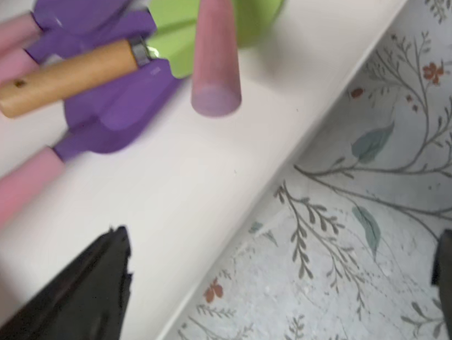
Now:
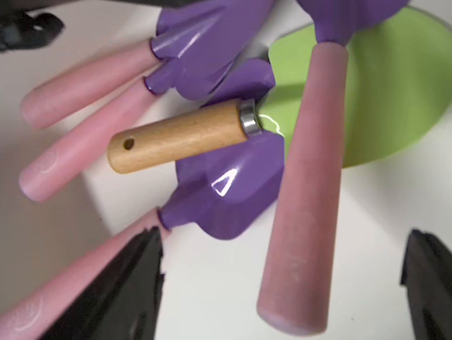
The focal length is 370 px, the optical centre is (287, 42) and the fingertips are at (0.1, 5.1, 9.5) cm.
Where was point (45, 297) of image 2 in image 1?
out of view
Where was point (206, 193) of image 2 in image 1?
[97, 127]
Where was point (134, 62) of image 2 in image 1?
[14, 32]
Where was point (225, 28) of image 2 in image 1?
out of view
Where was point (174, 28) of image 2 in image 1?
[53, 4]
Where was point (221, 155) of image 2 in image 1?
[109, 95]
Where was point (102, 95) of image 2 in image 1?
out of view
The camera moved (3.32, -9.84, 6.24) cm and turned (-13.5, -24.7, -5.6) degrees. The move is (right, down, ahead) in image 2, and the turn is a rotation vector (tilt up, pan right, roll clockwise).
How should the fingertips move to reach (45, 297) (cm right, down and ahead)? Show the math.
Match in image 1: out of view, so can't triangulate
Depth ≈ 19.5 cm
Right of the camera ≈ -12.7 cm
Down from the camera ≈ 12.5 cm
Offset = (right, down, depth) - fingertips = (-12.7, 12.5, 19.5) - (0.1, 5.1, 9.5) = (-12.8, 7.4, 10.0) cm
Is that point where the fingertips would close? no
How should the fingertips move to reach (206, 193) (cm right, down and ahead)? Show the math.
Match in image 1: (97, 127)
Lens distortion: small
Without the rotation = (97, 127) rotated by (13.5, 24.7, 5.6) degrees = (271, 24)
Disparity in y = 24 - 193 = -169 px
Pixels from centre = 24 - 42 = -18 px
Depth = (focal length * move down - pixels from centre * move ahead) / disparity = (370 * (-9.84) - (-18) * 6.24) / (-169) = (-3640.8 - (-112.32)) / (-169) = -3528.48 / (-169) = 20.9 cm
Right of the camera ≈ -4.6 cm
Down from the camera ≈ 7.9 cm
Offset = (right, down, depth) - fingertips = (-4.6, 7.9, 20.9) - (0.1, 5.1, 9.5) = (-4.7, 2.8, 11.4) cm
Is that point where the fingertips would close? no
